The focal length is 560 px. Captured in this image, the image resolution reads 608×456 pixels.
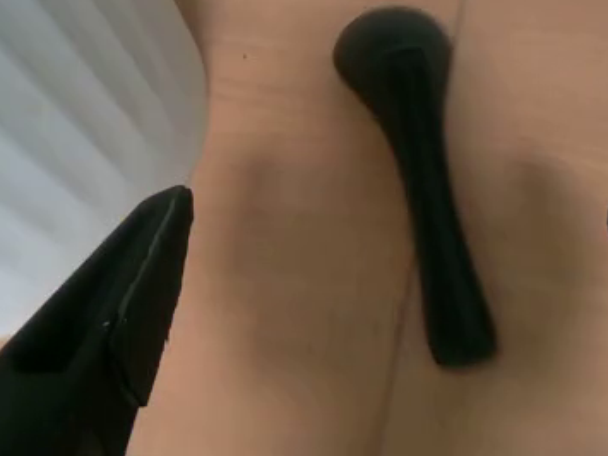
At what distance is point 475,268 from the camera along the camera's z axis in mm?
184

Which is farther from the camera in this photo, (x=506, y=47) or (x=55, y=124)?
(x=506, y=47)

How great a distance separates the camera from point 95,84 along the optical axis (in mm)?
147

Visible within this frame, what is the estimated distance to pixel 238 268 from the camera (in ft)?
0.645

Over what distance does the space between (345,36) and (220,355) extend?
0.128 metres

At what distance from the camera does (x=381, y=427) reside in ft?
0.558

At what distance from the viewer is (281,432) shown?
0.571 ft

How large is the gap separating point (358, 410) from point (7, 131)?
12.1 cm

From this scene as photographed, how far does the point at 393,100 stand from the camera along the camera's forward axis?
7.54 inches

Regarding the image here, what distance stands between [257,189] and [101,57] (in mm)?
76

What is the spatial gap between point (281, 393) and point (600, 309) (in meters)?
0.107

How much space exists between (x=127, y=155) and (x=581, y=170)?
6.12 inches

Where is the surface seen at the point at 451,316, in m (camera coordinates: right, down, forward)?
(0.045, 0.027, 0.167)

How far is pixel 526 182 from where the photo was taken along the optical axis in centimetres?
19.5

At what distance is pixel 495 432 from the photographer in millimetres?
163

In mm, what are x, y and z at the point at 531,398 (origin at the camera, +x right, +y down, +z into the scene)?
(70, 53, 165)

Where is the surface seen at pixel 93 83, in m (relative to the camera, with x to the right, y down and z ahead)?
(-0.053, -0.037, 0.146)

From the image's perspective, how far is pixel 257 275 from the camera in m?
0.194

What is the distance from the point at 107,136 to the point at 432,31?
0.408ft

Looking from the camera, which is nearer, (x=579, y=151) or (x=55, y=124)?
(x=55, y=124)
